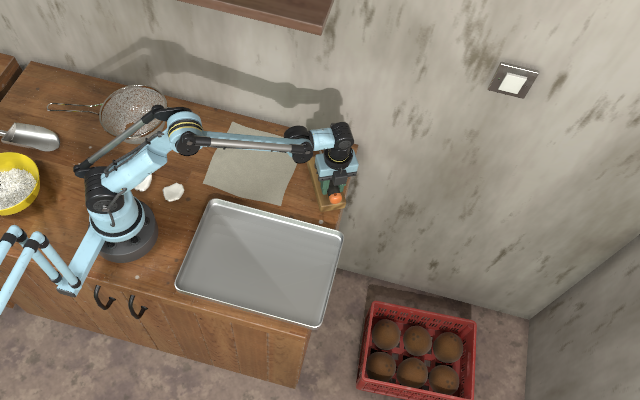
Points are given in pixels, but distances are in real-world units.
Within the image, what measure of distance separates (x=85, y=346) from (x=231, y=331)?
0.88m

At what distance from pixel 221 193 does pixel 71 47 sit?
599mm

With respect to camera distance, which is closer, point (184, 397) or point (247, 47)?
point (247, 47)

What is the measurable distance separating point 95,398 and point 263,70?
136.4 centimetres

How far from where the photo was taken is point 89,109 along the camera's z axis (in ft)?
5.10

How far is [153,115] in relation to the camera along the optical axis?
1095mm

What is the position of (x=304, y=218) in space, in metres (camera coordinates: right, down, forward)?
(-0.040, 0.048, 1.434)

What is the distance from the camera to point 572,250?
5.756ft

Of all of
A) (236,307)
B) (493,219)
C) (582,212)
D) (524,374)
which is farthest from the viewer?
(524,374)

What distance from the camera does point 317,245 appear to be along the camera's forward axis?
1.40 metres

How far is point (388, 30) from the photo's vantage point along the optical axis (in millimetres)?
1206

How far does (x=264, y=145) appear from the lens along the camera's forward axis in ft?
3.61

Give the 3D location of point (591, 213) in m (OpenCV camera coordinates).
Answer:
(0.773, 0.038, 1.570)

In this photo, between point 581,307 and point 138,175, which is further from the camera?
point 581,307

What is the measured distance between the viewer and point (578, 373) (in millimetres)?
1739

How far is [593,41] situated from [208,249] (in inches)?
38.16

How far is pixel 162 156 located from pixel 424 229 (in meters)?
1.02

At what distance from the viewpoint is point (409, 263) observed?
211.6 centimetres

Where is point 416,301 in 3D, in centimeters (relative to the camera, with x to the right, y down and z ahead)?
(39.7, 41.8, 227.0)

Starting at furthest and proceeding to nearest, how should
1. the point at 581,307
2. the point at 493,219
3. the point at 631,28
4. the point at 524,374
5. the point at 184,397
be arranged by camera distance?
the point at 524,374, the point at 184,397, the point at 581,307, the point at 493,219, the point at 631,28

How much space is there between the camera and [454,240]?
6.190 ft

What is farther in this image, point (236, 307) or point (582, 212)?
point (582, 212)

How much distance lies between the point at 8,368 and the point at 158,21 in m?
1.44
